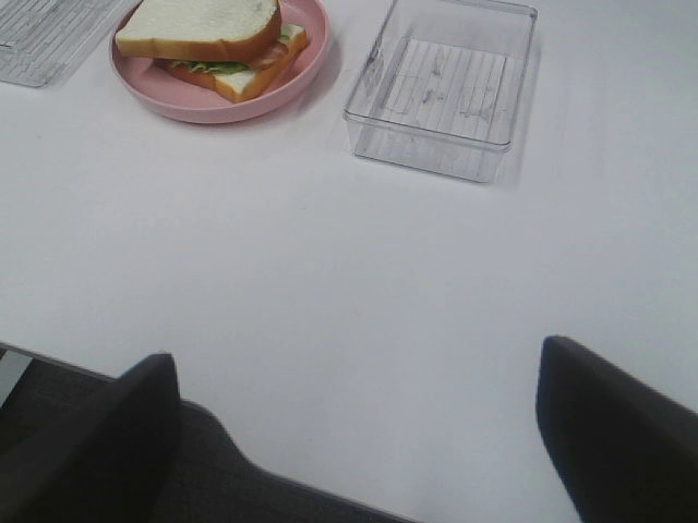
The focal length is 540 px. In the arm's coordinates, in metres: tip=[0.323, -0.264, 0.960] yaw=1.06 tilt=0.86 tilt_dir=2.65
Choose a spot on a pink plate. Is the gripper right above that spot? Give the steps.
Pink plate: pixel (166, 95)
Spot straight below the gripper: (348, 478)
Gap right in the image ≈ -0.165 m
Gap up in the image ≈ 0.328 m
Image right, in the arm's axes = (cos(yaw), sin(yaw)) = (cos(1.06), sin(1.06)) = (0.489, 0.872)
Image up, in the arm's axes = (-sin(yaw), cos(yaw)) = (-0.872, 0.489)
Move = gap right × image right + gap up × image up = -0.165 × (0.489, 0.872) + 0.328 × (-0.872, 0.489) = (-0.367, 0.017) m
Target = tip + move = (0.323, -0.264) + (-0.367, 0.017) = (-0.044, -0.247) m
Length of the move = √((-0.367)² + 0.017²) = 0.367 m
Lined up (within 0.02 m)? 0.367 ≥ 0.02, so no
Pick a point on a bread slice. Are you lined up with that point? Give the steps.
Bread slice: pixel (185, 29)
Spot straight below the gripper: (348, 478)
Gap right in the image ≈ -0.137 m
Gap up in the image ≈ 0.360 m
Image right, in the arm's axes = (cos(yaw), sin(yaw)) = (cos(1.06), sin(1.06)) = (0.489, 0.872)
Image up, in the arm's axes = (-sin(yaw), cos(yaw)) = (-0.872, 0.489)
Move = gap right × image right + gap up × image up = -0.137 × (0.489, 0.872) + 0.360 × (-0.872, 0.489) = (-0.381, 0.057) m
Target = tip + move = (0.323, -0.264) + (-0.381, 0.057) = (-0.058, -0.207) m
Length of the move = √((-0.381)² + 0.057²) = 0.385 m
Lined up (within 0.02 m)? 0.385 ≥ 0.02, so no
